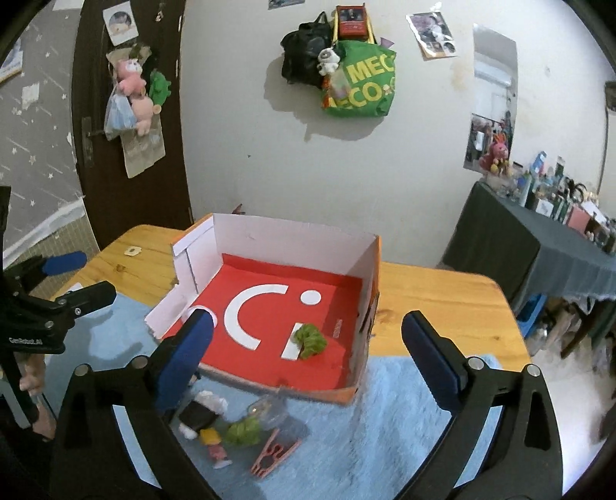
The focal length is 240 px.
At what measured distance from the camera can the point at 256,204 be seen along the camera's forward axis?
58.31 inches

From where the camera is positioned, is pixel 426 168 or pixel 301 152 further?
pixel 301 152

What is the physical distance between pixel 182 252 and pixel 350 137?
1065 millimetres

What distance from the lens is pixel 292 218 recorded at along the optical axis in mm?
1468

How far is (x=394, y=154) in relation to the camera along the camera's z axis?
3.628 feet

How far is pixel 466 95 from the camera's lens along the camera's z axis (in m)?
0.815

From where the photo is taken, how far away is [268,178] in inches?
53.77

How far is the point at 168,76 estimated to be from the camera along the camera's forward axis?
1018 millimetres

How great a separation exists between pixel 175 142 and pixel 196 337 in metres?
1.631

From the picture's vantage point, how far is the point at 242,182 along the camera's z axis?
1.424 meters

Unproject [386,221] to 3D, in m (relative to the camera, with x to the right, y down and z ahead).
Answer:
(0.463, -0.138, 1.310)

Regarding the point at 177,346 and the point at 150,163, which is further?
the point at 150,163

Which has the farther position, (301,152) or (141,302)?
(301,152)

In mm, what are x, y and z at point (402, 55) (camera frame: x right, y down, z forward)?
(470, -928, 810)

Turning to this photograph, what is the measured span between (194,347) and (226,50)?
153.9 cm

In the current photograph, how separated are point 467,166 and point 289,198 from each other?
1.050 meters

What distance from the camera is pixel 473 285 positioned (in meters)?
0.396

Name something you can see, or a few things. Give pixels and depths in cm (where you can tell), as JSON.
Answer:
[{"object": "green leafy toy", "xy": [310, 340], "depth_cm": 26.7}, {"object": "pink clip", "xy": [272, 454]}, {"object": "clear plastic container", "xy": [270, 414]}]
